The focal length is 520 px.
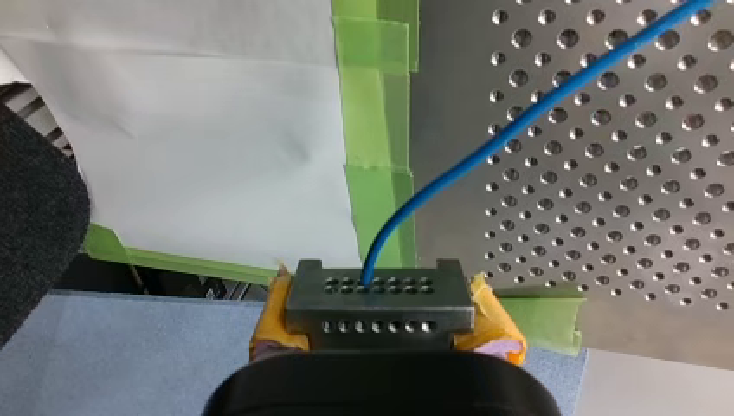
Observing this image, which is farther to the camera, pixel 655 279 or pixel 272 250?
pixel 272 250

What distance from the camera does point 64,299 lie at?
1.562ft

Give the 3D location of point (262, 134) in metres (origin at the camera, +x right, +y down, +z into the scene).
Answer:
(-0.069, -0.057, 0.335)

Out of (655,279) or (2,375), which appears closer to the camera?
(655,279)

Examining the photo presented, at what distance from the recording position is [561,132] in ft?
0.893

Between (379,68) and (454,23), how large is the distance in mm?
46

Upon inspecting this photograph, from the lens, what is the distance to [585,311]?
1.196 feet

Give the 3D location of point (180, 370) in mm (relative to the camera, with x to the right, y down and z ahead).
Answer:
(-174, 136, 484)

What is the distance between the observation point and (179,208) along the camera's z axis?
42.2 centimetres

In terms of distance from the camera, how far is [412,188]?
329mm

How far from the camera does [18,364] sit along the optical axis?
1.667ft

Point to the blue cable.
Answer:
(489, 148)

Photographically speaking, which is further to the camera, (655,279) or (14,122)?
(14,122)

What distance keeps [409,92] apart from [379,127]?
0.098 feet

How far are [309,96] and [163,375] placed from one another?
0.326 m

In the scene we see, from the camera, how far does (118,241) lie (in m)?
0.483

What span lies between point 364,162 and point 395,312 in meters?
0.213

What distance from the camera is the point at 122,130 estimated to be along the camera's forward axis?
15.27 inches

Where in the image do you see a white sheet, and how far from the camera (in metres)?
(199, 130), 0.354 metres

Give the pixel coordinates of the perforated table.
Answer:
(606, 200)
